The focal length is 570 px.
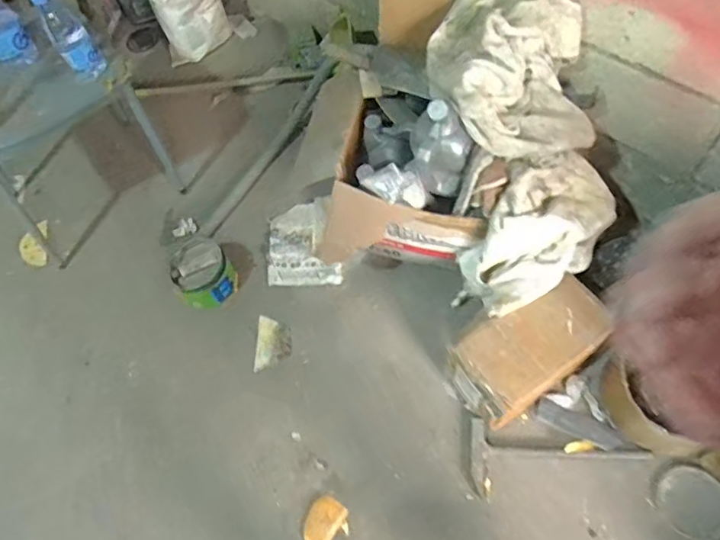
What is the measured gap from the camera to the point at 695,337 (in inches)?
9.97

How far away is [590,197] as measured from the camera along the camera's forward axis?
1.182 meters

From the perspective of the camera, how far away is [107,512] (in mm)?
1199

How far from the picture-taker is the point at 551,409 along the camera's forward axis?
3.922 feet

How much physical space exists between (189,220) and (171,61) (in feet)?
1.980

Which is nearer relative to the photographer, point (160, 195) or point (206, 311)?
point (206, 311)

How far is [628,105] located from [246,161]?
0.962 m

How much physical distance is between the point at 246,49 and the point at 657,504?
1.618 metres

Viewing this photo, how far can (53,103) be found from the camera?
1.295 m

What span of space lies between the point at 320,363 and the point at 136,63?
1.155m

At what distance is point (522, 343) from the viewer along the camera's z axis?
110.9 centimetres

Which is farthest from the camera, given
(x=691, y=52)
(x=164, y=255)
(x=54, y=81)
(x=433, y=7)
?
(x=164, y=255)

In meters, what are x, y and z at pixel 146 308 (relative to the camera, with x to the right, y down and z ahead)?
(-0.523, 0.095, 1.389)

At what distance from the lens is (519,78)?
1.044m

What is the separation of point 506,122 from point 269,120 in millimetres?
765

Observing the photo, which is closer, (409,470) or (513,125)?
(513,125)

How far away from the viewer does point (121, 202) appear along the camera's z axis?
5.018 ft

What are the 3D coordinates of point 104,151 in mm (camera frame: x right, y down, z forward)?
(-741, -343, 1638)

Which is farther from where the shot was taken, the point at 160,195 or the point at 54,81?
the point at 160,195

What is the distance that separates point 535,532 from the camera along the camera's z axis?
1.134 metres

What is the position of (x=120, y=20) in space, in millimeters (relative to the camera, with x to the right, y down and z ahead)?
(-774, -806, 1825)

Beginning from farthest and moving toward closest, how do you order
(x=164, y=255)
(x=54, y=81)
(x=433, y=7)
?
(x=164, y=255), (x=54, y=81), (x=433, y=7)

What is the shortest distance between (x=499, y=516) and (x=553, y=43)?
939 millimetres
